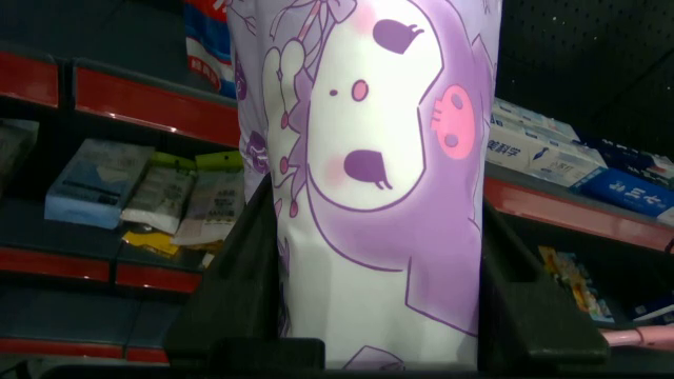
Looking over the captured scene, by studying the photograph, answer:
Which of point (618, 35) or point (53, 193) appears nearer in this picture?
point (53, 193)

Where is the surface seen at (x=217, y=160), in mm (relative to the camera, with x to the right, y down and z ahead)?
(-251, -62, 740)

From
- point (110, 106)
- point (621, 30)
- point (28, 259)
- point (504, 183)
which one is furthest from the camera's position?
point (621, 30)

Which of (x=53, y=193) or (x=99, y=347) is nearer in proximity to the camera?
(x=53, y=193)

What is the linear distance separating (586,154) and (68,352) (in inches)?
44.13

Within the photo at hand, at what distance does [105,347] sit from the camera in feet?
2.744

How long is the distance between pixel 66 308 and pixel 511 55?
120.9 centimetres

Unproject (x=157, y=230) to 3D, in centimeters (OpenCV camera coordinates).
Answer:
(-33.7, 7.6, 65.8)

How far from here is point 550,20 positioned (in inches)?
28.86

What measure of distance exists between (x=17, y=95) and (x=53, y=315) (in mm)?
756

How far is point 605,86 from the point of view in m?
0.844

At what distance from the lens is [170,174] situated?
0.708 metres

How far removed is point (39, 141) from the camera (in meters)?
0.662

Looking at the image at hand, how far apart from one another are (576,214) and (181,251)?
2.184ft

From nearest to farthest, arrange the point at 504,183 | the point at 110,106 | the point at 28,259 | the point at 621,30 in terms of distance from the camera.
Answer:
the point at 110,106 < the point at 504,183 < the point at 28,259 < the point at 621,30

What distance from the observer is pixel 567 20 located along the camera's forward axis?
0.733 metres

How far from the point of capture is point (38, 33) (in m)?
0.317

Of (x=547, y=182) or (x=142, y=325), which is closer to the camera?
(x=547, y=182)

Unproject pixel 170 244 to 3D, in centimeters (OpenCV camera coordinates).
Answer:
(-31.0, 10.3, 65.3)

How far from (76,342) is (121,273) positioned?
1.177ft

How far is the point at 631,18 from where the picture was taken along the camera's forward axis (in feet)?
2.398

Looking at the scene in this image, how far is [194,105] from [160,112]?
0.032 metres

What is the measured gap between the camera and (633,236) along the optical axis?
54.9cm
